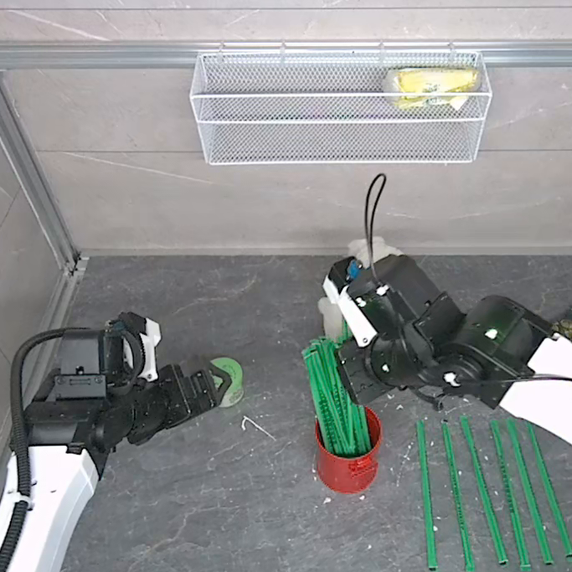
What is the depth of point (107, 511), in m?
0.898
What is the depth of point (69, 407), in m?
0.555
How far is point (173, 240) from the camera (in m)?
1.256
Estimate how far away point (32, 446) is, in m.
0.526
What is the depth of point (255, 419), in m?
0.995
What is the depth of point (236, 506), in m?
0.902
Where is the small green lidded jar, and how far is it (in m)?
(229, 366), 1.003 m
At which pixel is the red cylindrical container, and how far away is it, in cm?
(347, 475), 85.3 cm
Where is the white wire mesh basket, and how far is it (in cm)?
(423, 106), 90.8 cm
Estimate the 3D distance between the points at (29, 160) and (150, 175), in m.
0.205
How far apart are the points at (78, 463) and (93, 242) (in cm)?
83.0
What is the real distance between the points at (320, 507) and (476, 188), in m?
0.648
